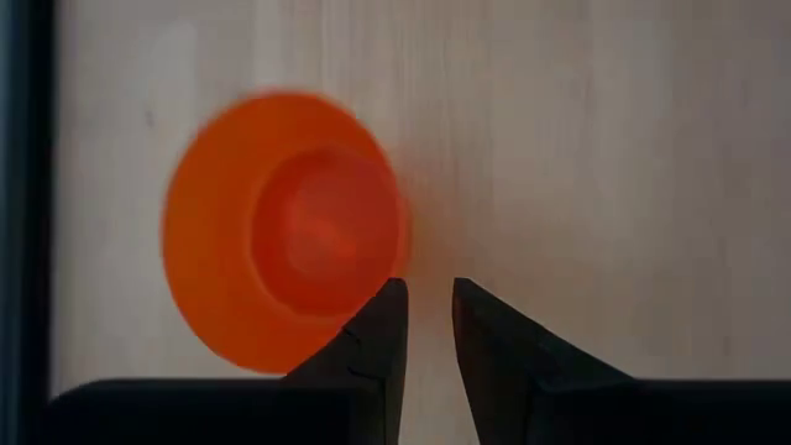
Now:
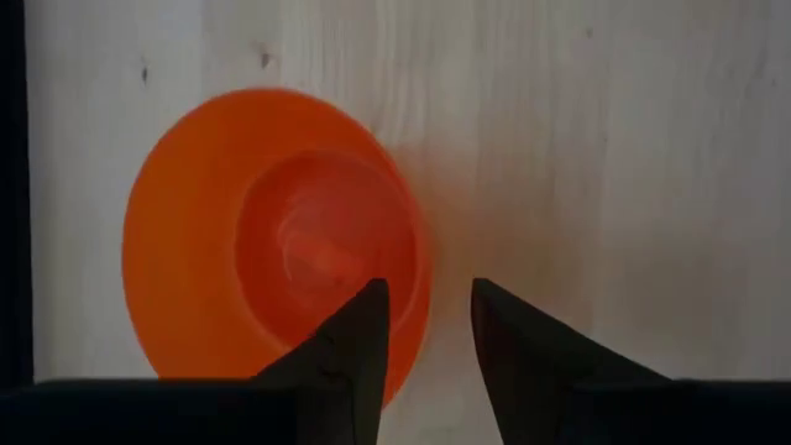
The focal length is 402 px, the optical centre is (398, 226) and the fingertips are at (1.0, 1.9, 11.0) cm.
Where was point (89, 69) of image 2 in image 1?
[106, 118]
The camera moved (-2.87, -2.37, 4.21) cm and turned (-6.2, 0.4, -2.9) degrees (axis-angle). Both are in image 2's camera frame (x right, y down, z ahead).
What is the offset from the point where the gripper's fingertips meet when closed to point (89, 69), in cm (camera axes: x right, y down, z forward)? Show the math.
In image 1: (106, 118)
Lens distortion: small, but the shift is too small to rely on once the turn is undone
Estimated depth ≈ 21.5 cm
Right of the camera ≈ -16.8 cm
Down from the camera ≈ -8.5 cm
From the fingertips = (right, down, depth) - fingertips = (-16.8, -8.5, 21.5) - (1.0, 1.9, 11.0) = (-17.8, -10.4, 10.5) cm
Between the fingers? no
